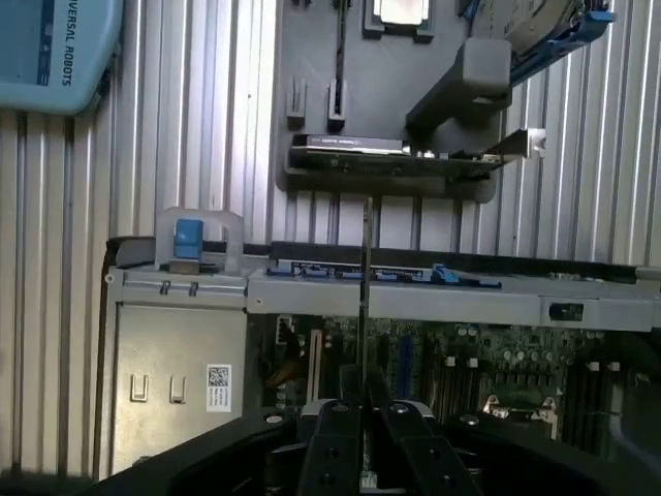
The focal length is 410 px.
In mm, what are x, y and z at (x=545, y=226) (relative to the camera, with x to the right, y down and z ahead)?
(212, -25, 397)

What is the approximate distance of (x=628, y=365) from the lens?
14.63 inches

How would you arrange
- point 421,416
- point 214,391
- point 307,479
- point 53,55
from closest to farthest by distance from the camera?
point 307,479 < point 421,416 < point 214,391 < point 53,55

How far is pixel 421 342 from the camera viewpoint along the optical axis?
373 mm

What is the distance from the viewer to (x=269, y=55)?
0.370 m

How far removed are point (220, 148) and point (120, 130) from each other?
0.295 feet

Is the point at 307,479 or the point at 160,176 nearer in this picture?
the point at 307,479

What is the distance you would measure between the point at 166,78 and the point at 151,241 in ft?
0.652

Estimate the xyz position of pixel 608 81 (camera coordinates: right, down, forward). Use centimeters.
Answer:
(27.6, -17.0, 39.8)

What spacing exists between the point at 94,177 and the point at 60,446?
24.7 centimetres

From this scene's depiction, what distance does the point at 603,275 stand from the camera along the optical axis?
0.377m

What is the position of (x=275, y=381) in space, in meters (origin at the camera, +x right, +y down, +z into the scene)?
(-0.040, 0.095, 0.298)

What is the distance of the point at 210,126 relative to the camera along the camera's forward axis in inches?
14.50

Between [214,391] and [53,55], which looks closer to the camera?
[214,391]

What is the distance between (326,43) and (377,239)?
18.3cm

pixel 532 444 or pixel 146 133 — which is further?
pixel 146 133

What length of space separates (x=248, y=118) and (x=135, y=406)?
0.855ft

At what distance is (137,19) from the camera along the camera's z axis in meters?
0.359

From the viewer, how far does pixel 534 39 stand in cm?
27.0

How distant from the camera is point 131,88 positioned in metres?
0.361

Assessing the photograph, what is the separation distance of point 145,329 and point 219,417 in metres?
0.061

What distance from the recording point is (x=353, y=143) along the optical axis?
301mm

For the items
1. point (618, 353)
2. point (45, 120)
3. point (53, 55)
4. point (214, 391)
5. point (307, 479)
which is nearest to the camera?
point (307, 479)
